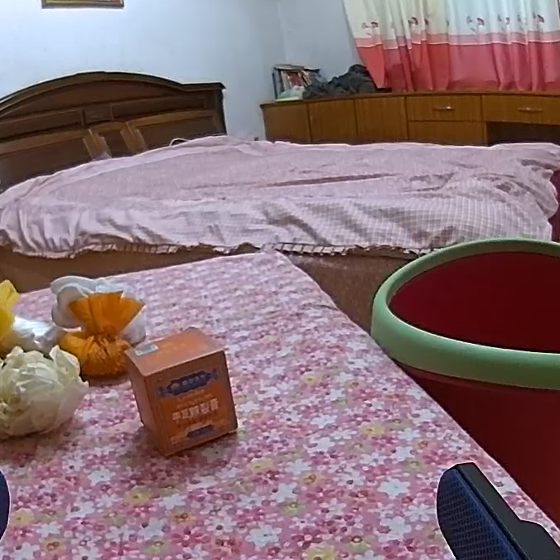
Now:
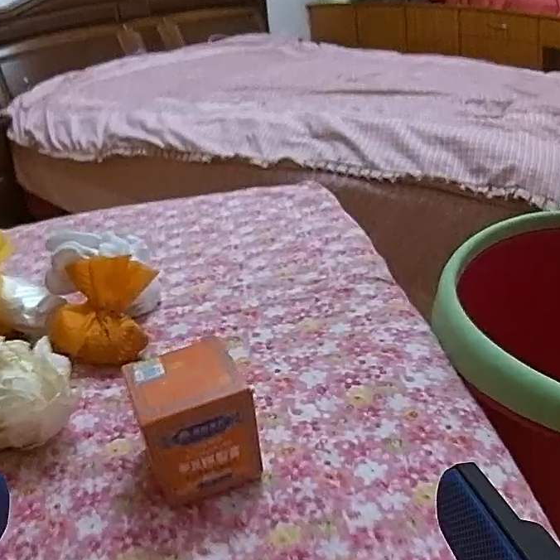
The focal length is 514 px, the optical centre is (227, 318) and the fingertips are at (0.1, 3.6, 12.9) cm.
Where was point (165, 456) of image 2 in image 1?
[161, 406]
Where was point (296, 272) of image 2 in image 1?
[257, 308]
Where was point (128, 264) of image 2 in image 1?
[120, 298]
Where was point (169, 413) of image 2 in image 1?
[163, 368]
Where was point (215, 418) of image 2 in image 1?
[198, 373]
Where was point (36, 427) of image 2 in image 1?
[54, 407]
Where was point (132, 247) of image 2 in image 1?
[122, 287]
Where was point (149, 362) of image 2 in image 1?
[145, 346]
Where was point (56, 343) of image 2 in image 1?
[67, 350]
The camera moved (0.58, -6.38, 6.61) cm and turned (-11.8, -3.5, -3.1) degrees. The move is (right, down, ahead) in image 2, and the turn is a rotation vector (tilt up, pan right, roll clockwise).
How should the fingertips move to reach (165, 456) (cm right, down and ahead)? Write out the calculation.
Same point in image 1: (161, 406)
Lens distortion: small
Without the rotation = (161, 406) rotated by (11.8, 3.5, 3.1) degrees = (192, 296)
Parallax in y = 296 − 456 = -160 px
Pixels from centre = 296 − 318 = -22 px
Depth = (focal length × move down − pixels from centre × move ahead) ÷ parallax = (514 × (-6.38) − (-22) × 6.61) ÷ (-160) = (-3279.32 − (-145.42)) ÷ (-160) = -3133.9 ÷ (-160) = 19.6 cm
Right of the camera = (x − centre x) × depth ÷ focal length = (165 − 227) × 19.6 ÷ 514 = -2.4 cm
Down from the camera = (y − centre y) × depth ÷ focal length = (456 − 318) × 19.6 ÷ 514 = 5.3 cm
Offset = (right, down, depth) − fingertips = (-2.4, 5.3, 19.6) − (0.1, 3.6, 12.9) = (-2.5, 1.7, 6.7) cm
Would closing now pinch that exact spot? no
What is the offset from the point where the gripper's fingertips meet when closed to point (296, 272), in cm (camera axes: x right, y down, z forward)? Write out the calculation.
Same point in image 1: (257, 308)
Lens distortion: small
Without the rotation = (257, 308) rotated by (11.8, 3.5, 3.1) degrees = (293, 202)
Parallax in y = 202 − 272 = -70 px
Pixels from centre = 202 − 318 = -116 px
Depth = (focal length × move down − pixels from centre × move ahead) ÷ parallax = (514 × (-6.38) − (-116) × 6.61) ÷ (-70) = (-3279.32 − (-766.76)) ÷ (-70) = -2512.56 ÷ (-70) = 35.9 cm
Right of the camera = (x − centre x) × depth ÷ focal length = (296 − 227) × 35.9 ÷ 514 = 4.8 cm
Down from the camera = (y − centre y) × depth ÷ focal length = (272 − 318) × 35.9 ÷ 514 = -3.2 cm
Offset = (right, down, depth) − fingertips = (4.8, -3.2, 35.9) − (0.1, 3.6, 12.9) = (4.7, -6.8, 23.0) cm
Would closing now pinch that exact spot? no
